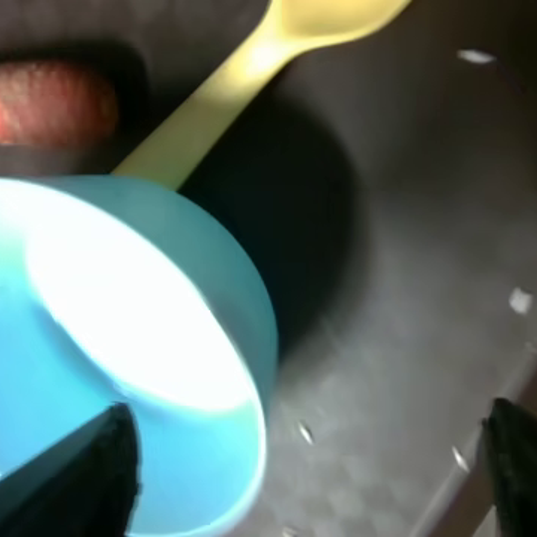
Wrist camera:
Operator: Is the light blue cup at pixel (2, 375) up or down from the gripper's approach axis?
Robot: In the gripper's own frame, the vertical direction toward the light blue cup at pixel (2, 375) is down.
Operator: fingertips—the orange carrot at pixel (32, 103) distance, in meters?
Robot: I estimate 0.13m.
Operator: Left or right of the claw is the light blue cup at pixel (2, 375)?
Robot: Going by the photo, left.
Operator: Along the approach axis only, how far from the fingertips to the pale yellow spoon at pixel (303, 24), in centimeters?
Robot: Still 7cm.
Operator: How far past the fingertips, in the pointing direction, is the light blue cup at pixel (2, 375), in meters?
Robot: The light blue cup at pixel (2, 375) is 0.06m ahead.
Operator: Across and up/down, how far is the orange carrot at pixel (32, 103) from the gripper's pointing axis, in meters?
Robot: To center the orange carrot at pixel (32, 103) on the tool axis, the gripper moves 0.08m left and 0.06m up.
